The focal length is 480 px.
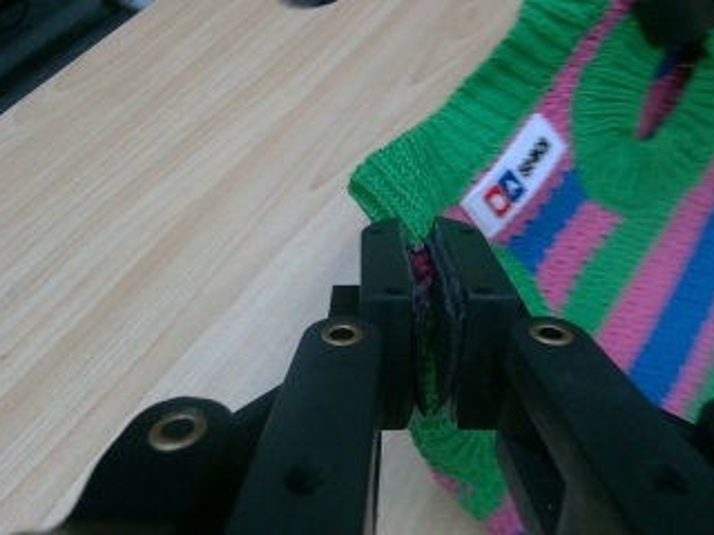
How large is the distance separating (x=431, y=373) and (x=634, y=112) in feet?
0.38

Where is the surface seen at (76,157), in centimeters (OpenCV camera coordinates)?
(-13.6, -5.4, 24.0)

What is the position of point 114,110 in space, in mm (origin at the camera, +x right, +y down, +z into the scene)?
(-125, -81, 254)

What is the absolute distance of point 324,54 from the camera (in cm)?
25.4

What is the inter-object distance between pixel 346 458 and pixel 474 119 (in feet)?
0.35

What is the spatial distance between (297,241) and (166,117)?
10.8 centimetres

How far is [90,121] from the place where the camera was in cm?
25.2

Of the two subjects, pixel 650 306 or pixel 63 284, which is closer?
pixel 650 306

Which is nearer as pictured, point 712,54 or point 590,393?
point 590,393

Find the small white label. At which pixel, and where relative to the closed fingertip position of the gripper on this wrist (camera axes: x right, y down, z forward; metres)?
(520, 174), offset (0.033, -0.034, 0.029)

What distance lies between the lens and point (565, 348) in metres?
0.07

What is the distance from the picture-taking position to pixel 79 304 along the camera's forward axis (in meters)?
0.20

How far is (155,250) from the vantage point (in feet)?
0.68

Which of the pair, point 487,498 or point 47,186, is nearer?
point 487,498

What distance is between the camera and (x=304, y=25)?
0.27 metres

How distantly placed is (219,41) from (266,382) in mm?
200

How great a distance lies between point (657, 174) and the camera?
0.17 meters

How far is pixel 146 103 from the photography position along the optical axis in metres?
0.25
